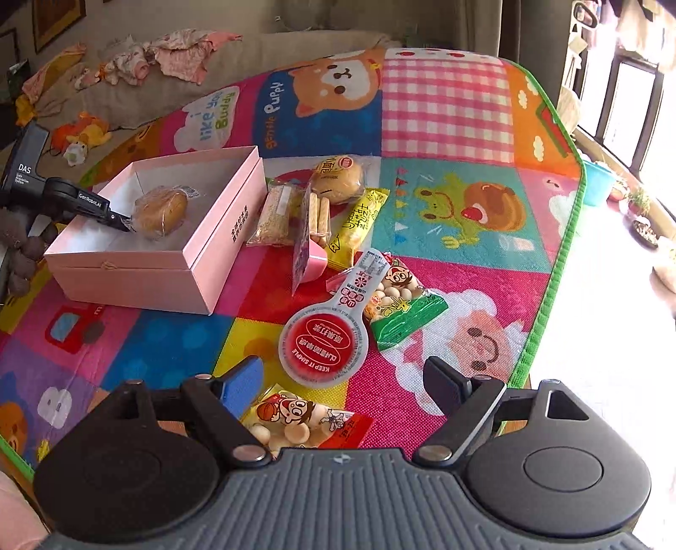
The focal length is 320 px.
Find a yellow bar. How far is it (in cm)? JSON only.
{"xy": [358, 224], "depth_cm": 30.2}
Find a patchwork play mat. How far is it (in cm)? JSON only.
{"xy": [443, 110], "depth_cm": 38.6}
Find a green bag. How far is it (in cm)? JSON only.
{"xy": [401, 305], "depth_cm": 23.3}
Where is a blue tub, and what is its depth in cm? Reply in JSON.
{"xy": [597, 182], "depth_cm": 84.5}
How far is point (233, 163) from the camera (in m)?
0.33
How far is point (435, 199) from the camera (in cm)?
36.3
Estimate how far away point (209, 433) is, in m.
0.06
